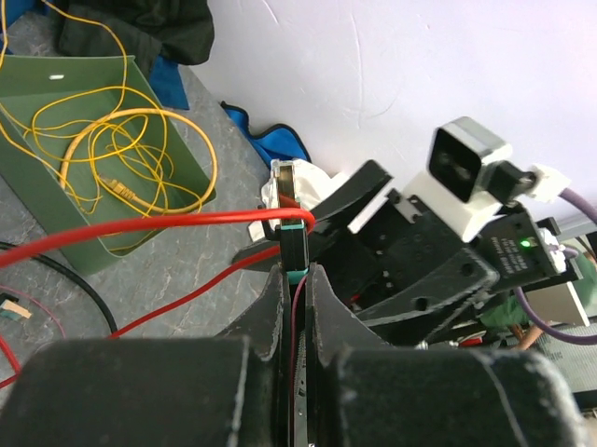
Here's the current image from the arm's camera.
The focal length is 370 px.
> which is nearer, point (20,341) or point (430,91)
point (20,341)
> What's the camera's distance to point (412,296)? A rough figure will do.
8 inches
> Pick the farther one: point (117,147) or point (224,168).
point (224,168)
